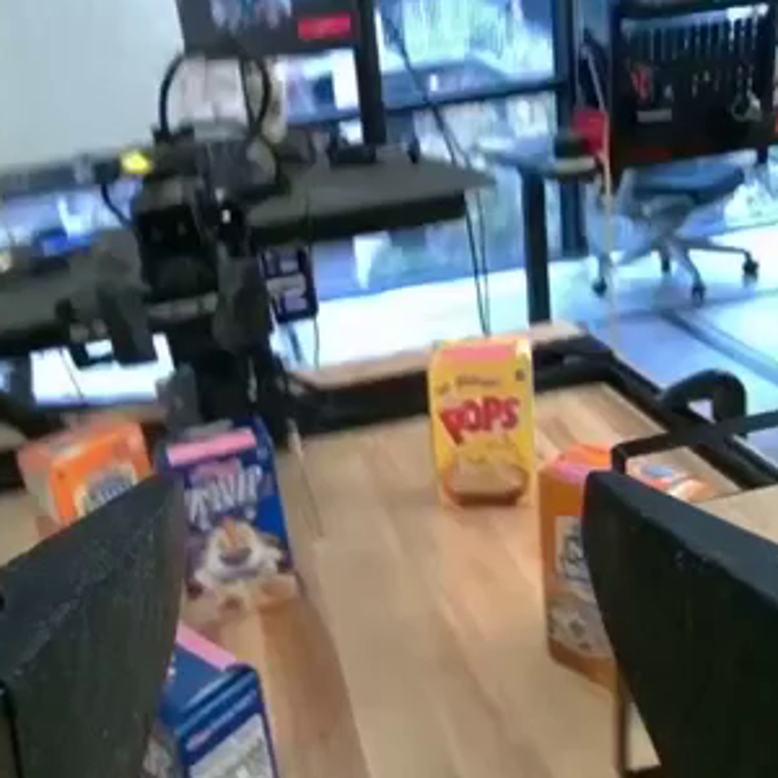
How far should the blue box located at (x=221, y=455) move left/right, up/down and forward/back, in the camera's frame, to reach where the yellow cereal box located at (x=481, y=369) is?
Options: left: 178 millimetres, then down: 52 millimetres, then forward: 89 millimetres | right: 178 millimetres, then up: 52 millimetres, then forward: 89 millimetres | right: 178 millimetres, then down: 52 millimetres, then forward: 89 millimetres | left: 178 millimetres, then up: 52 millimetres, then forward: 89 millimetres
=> right: 178 millimetres, then up: 52 millimetres, then forward: 89 millimetres
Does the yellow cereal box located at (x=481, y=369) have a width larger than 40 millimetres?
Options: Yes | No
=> Yes
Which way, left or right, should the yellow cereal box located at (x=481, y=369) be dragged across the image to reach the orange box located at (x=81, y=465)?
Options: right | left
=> left
